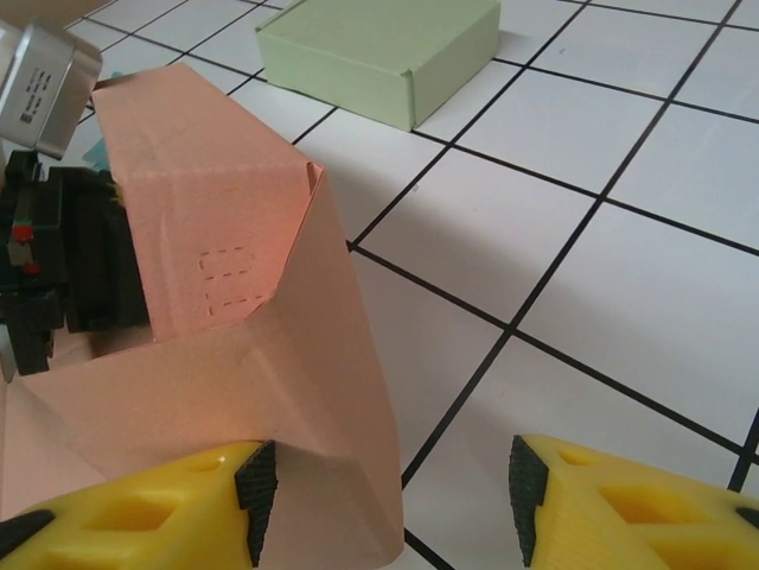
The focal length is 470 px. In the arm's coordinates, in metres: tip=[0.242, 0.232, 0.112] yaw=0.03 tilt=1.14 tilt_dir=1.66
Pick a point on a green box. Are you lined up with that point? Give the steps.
Green box: pixel (380, 54)
Where the gripper would land if lowered straight down: (431, 553)
Error right in the picture ≈ -0.008 m
Error up in the picture ≈ 0.281 m
Picture right, in the arm's axes = (cos(yaw), sin(yaw)) = (cos(0.03), sin(0.03)) = (1.000, 0.030)
Picture up, in the arm's axes = (-sin(yaw), cos(yaw)) = (-0.030, 1.000)
Move = error right * picture right + error up * picture up = -0.008 * (1.000, 0.030) + 0.281 * (-0.030, 1.000) = (-0.016, 0.281) m
Target = tip + move = (0.242, 0.232) + (-0.016, 0.281) = (0.226, 0.513) m
Length of the move = sqrt((-0.016)^2 + 0.281^2) = 0.281 m
Lined up (within 0.02 m)? 0.281 >= 0.02, so no
